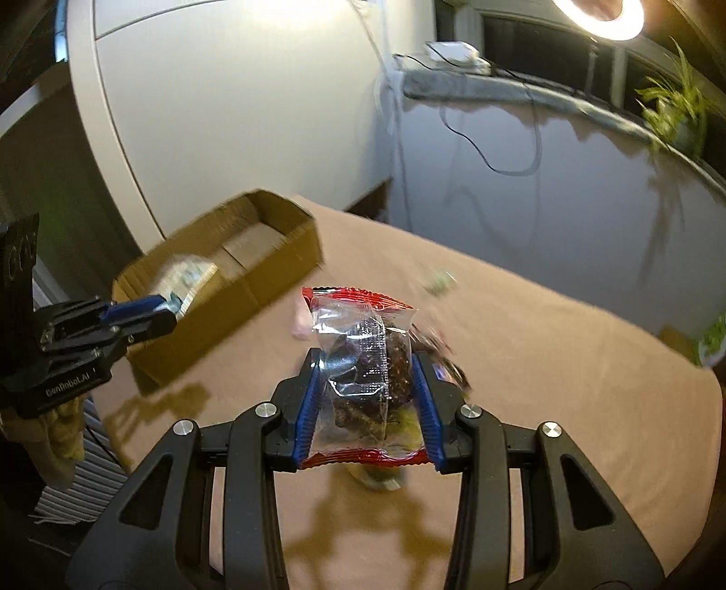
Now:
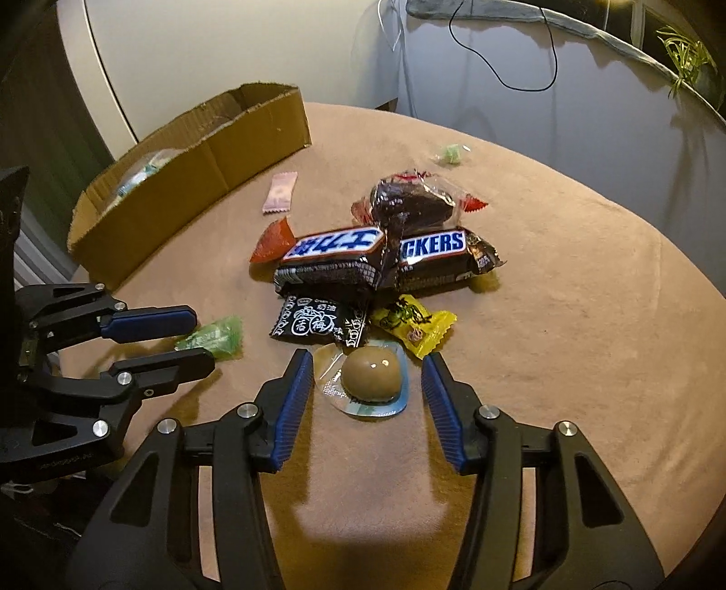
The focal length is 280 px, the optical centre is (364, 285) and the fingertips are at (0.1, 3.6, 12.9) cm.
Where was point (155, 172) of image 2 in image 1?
[200, 297]
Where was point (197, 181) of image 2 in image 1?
[235, 305]
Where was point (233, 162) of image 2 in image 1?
[263, 286]
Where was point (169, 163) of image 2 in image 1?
[213, 293]
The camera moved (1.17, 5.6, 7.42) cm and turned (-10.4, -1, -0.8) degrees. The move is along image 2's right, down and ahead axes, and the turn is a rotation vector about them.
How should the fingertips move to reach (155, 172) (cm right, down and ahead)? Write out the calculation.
Match in image 1: (200, 297)
Lens distortion: too large to triangulate
Estimated depth ~ 15.4 cm
Right of the camera ~ -15.9 cm
Down from the camera ~ -8.6 cm
From the fingertips = (right, down, depth) - fingertips = (-15.9, -8.6, 15.4) - (0.1, 3.6, 12.9) = (-16.0, -12.2, 2.5) cm
Between the fingers? no
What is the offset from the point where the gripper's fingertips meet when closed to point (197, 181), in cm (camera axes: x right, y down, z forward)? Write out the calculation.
Match in image 1: (235, 305)
Lens distortion: too large to triangulate
Estimated depth ~ 18.9 cm
Right of the camera ~ -13.9 cm
Down from the camera ~ -8.7 cm
From the fingertips = (right, down, depth) - fingertips = (-13.9, -8.7, 18.9) - (0.1, 3.6, 12.9) = (-14.0, -12.3, 6.0) cm
Between the fingers? no
